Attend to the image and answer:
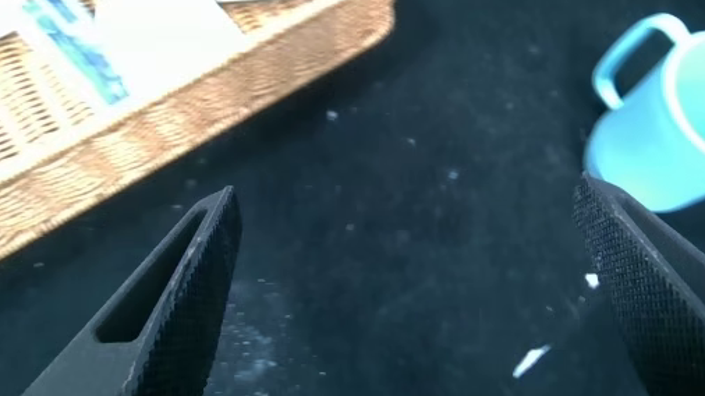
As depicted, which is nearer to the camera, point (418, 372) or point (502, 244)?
point (418, 372)

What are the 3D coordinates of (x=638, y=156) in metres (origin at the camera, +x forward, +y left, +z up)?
(0.251, -0.165, 0.024)

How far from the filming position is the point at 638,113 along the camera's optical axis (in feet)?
0.805

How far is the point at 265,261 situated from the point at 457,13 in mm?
231

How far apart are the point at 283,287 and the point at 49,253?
5.52 inches

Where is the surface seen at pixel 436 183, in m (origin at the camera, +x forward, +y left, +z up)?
(0.296, -0.056, 0.010)

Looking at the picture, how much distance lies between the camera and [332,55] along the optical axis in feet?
1.007

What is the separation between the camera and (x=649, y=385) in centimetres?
8.5

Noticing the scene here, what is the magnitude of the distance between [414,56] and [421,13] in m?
0.039

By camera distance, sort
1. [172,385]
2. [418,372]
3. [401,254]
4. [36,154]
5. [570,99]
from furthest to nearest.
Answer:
[570,99], [401,254], [418,372], [36,154], [172,385]

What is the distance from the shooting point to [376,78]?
31.9 centimetres

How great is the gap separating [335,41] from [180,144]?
0.118 metres

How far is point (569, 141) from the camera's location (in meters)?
0.310

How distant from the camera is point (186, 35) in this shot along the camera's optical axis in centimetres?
27.9

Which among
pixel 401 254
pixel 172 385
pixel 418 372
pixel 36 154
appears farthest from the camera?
pixel 401 254

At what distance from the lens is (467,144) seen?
307 mm

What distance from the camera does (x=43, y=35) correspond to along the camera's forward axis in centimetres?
27.4

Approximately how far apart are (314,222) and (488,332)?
12.6cm

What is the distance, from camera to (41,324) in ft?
0.847

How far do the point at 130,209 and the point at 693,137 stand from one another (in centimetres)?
31.2

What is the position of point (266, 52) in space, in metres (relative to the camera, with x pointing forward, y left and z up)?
(0.262, 0.049, 0.083)

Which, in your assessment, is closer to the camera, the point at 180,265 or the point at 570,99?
the point at 180,265
